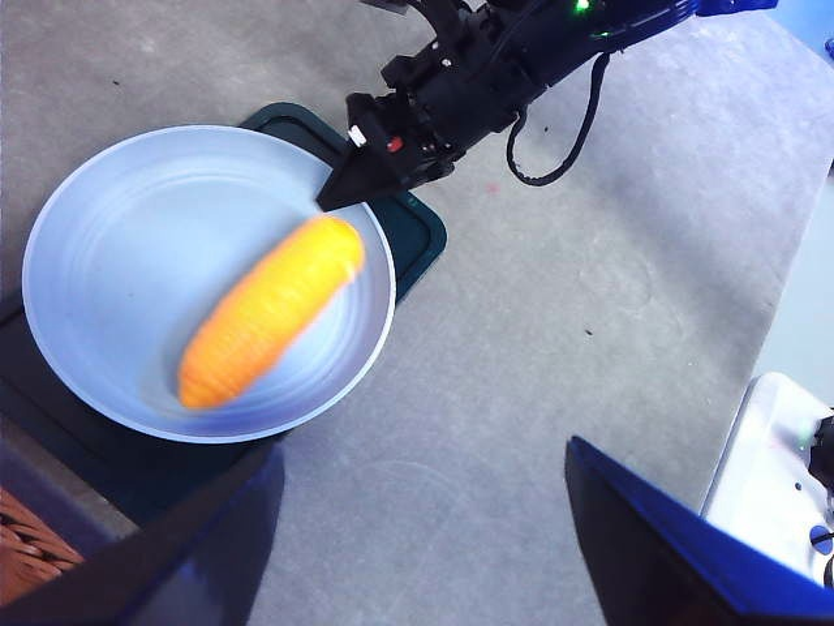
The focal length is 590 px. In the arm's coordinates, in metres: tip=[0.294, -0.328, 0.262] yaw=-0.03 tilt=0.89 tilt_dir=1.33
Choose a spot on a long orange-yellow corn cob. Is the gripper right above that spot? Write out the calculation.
Long orange-yellow corn cob: at (258, 318)
Where the gripper would land: (326, 573)
Error right in the picture ≈ -0.052 m
Error up in the picture ≈ 0.123 m
Picture right, in the arm's axes = (cos(yaw), sin(yaw)) = (cos(-0.03), sin(-0.03)) = (1.000, -0.030)
Picture up, in the arm's axes = (-sin(yaw), cos(yaw)) = (0.030, 1.000)
Move = error right × picture right + error up × picture up = -0.052 × (1.000, -0.030) + 0.123 × (0.030, 1.000) = (-0.048, 0.125) m
Target = tip + move = (0.294, -0.328) + (-0.048, 0.125) = (0.246, -0.203) m
Length of the move = √((-0.048)² + 0.125²) = 0.134 m
Lined up (within 0.02 m)? 0.134 ≥ 0.02, so no
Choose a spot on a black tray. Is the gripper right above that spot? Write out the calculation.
Black tray: at (143, 472)
Where the gripper would land: (326, 573)
Error right in the picture ≈ -0.100 m
Error up in the picture ≈ 0.046 m
Picture right, in the arm's axes = (cos(yaw), sin(yaw)) = (cos(-0.03), sin(-0.03)) = (1.000, -0.030)
Picture up, in the arm's axes = (-sin(yaw), cos(yaw)) = (0.030, 1.000)
Move = error right × picture right + error up × picture up = -0.100 × (1.000, -0.030) + 0.046 × (0.030, 1.000) = (-0.099, 0.049) m
Target = tip + move = (0.294, -0.328) + (-0.099, 0.049) = (0.195, -0.279) m
Length of the move = √((-0.099)² + 0.049²) = 0.110 m
Lined up (within 0.02 m)? 0.110 ≥ 0.02, so no
